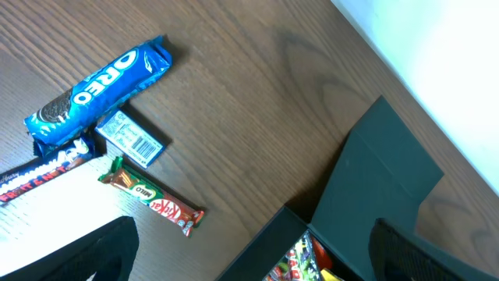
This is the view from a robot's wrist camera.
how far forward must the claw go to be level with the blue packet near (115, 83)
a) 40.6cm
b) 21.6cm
b
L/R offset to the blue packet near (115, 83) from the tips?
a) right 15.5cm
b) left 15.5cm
b
